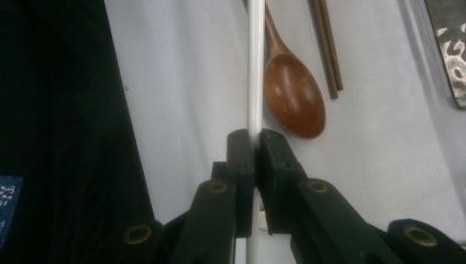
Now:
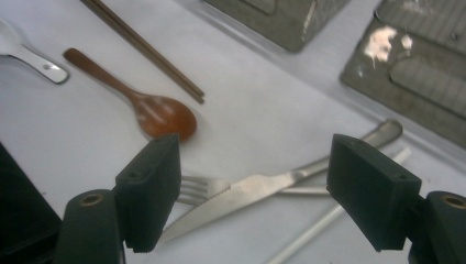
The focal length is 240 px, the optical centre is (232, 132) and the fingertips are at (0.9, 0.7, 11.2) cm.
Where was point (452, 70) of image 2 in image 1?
out of view
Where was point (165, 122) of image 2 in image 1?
[299, 110]
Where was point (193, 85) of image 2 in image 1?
[338, 72]
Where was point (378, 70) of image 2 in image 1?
out of view
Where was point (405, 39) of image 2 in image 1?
out of view
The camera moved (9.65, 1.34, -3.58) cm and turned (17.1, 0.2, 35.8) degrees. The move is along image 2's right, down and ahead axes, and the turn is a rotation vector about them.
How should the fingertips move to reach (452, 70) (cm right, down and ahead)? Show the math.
Match in image 1: out of view, so can't triangulate
Depth by eye ~ 16.7 cm
Right of the camera = (x - centre x) * depth / focal length = (452 - 232) * 16.7 / 240 = 15.3 cm
Down from the camera = (y - centre y) * depth / focal length = (70 - 132) * 16.7 / 240 = -4.3 cm
From the fingertips = (right, down, depth) - fingertips = (15.3, -4.3, 16.7) - (0.9, 0.7, 11.2) = (14.4, -5.0, 5.5) cm
Between the fingers? no
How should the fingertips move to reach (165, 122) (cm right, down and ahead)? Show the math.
Match in image 1: (299, 110)
Lens distortion: small
With the camera's turn undone = (299, 110) rotated by (-17.1, -0.2, -35.8) degrees = (294, 143)
Disparity in x = 294 - 165 = 129 px
Pixels from centre = 294 - 232 = 62 px
Depth = (focal length * move right - pixels from centre * move ahead) / disparity = (240 * 9.65 - 62 * (-3.58)) / 129 = (2316 - (-221.96)) / 129 = 2537.96 / 129 = 19.7 cm
Right of the camera = (x - centre x) * depth / focal length = (165 - 232) * 19.7 / 240 = -5.5 cm
Down from the camera = (y - centre y) * depth / focal length = (122 - 132) * 19.7 / 240 = -0.8 cm
From the fingertips = (right, down, depth) - fingertips = (-5.5, -0.8, 19.7) - (0.9, 0.7, 11.2) = (-6.4, -1.5, 8.5) cm
Between the fingers? no
